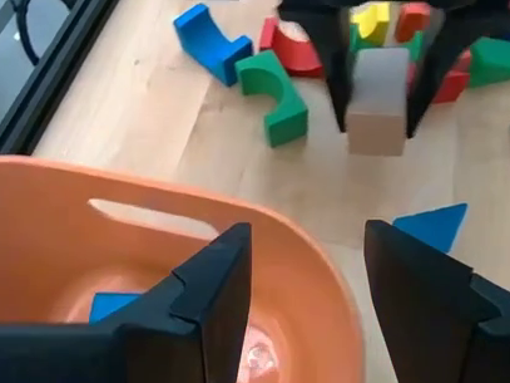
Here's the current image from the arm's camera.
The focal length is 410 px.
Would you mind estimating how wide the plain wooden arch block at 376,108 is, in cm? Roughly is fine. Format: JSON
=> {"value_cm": 3}
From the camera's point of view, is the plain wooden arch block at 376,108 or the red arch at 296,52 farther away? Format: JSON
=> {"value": "red arch"}
